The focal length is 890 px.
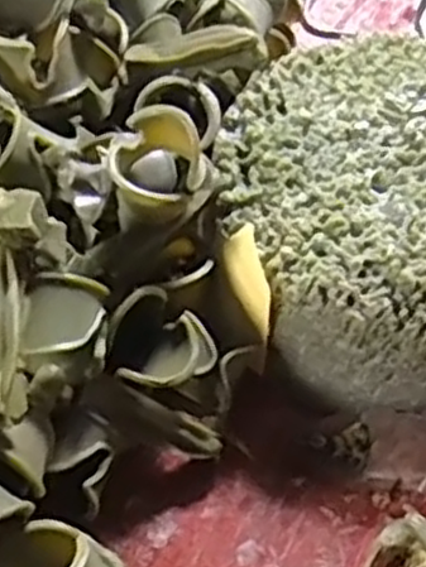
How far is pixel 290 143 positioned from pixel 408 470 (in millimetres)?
89

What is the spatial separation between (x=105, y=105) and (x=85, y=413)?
0.09 m

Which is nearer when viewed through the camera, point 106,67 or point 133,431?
point 133,431

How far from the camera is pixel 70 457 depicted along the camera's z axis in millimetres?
207

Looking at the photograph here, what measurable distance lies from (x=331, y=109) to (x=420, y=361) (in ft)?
0.24

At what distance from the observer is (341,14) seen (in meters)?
0.33

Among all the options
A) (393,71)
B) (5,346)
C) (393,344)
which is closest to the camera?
(5,346)

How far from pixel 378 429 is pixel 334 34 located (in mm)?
160

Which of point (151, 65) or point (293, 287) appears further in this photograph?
point (151, 65)

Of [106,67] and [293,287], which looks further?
[106,67]

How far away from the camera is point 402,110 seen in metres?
0.23

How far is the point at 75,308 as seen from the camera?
200 mm

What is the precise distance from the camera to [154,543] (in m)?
0.22

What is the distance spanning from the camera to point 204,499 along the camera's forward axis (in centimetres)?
22.4

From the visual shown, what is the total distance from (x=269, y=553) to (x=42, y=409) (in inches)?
2.61

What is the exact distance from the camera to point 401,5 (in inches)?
12.97

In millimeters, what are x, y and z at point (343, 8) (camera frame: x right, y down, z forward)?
(48, -102, 328)

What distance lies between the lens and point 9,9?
0.768 feet

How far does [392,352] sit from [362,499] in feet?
0.13

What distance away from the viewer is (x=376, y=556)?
20.8cm

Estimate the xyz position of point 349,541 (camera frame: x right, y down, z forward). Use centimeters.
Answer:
(3.4, 6.4, 21.7)

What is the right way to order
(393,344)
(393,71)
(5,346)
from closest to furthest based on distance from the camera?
(5,346)
(393,344)
(393,71)

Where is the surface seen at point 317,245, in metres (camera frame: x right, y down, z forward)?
(0.026, -0.009, 0.215)
